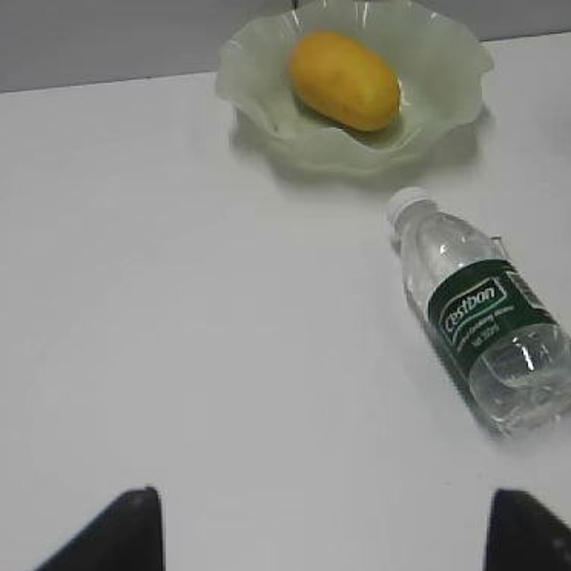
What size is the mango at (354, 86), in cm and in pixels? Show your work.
Real span ≈ 9.6 cm
Edges: (293, 50), (396, 112)
Span in pixels = √((396 - 293)² + (112 - 50)²) = 120 px
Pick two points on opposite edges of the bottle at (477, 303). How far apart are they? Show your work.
Real span ≈ 5.4 cm
Edges: (434, 330), (520, 278)
Span in pixels = √((520 - 434)² + (330 - 278)²) = 100 px
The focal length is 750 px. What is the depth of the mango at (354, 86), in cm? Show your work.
Depth = focal length × real span / span in pixels = 750 × 9.6 / 120 = 60.0 cm
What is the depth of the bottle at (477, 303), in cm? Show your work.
Depth = focal length × real span / span in pixels = 750 × 5.4 / 100 = 40.5 cm
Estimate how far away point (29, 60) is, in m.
0.652
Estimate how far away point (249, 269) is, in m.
0.512
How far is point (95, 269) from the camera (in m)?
0.518
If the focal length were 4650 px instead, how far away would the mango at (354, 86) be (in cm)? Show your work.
Depth = focal length × real span / span in pixels = 4650 × 9.6 / 120 = 372.0 cm
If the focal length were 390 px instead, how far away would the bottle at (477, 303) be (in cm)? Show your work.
Depth = focal length × real span / span in pixels = 390 × 5.4 / 100 = 21.1 cm
